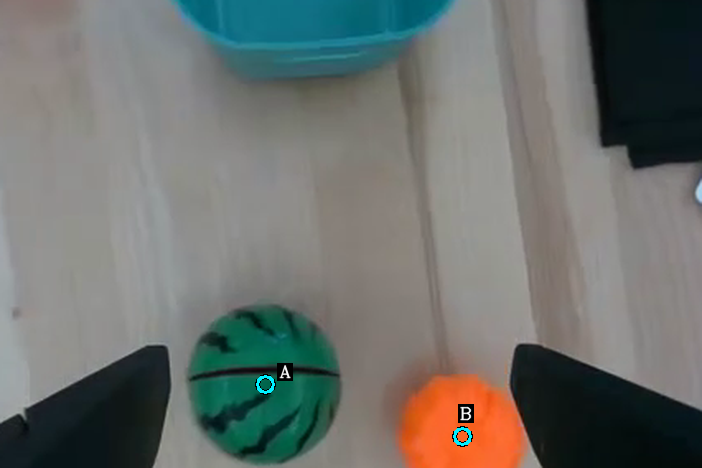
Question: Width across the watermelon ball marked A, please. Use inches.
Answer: Roughly 2.3 inches

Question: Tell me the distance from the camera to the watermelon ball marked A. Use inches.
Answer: Roughly 7.4 inches

